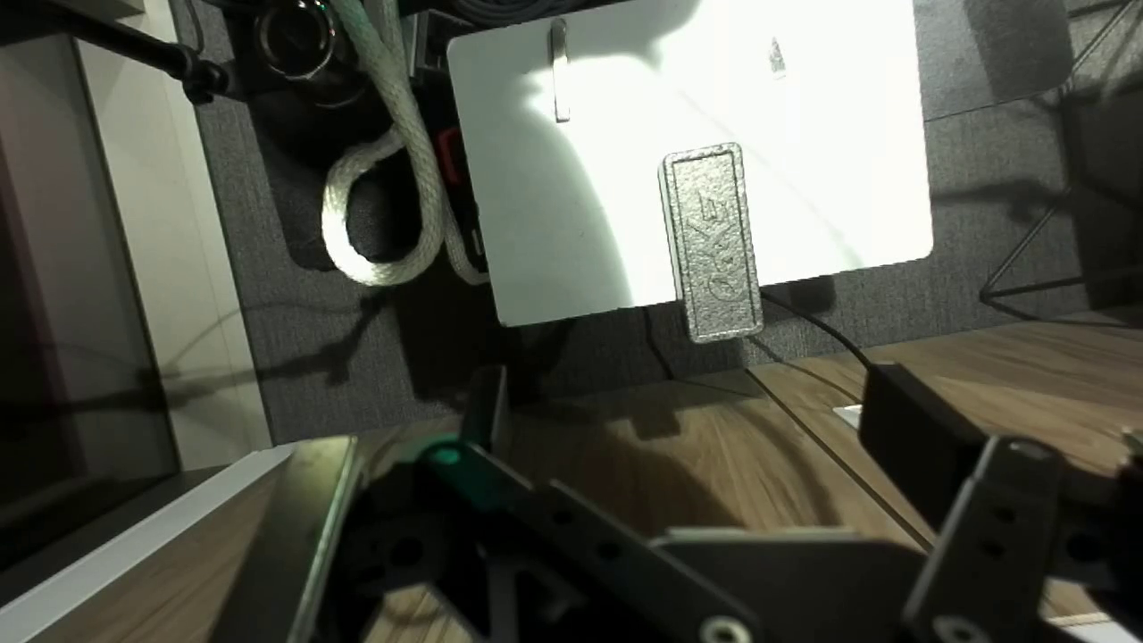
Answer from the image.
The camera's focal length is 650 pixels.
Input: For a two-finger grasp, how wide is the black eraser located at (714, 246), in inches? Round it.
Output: Something like 2 in.
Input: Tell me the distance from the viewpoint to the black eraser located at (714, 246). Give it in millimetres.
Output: Estimated at 441 mm.
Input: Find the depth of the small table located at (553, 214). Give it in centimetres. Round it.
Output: Looks like 45 cm.
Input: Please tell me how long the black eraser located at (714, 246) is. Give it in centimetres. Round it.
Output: Maybe 13 cm.
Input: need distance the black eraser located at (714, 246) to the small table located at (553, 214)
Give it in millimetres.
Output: It's about 112 mm.
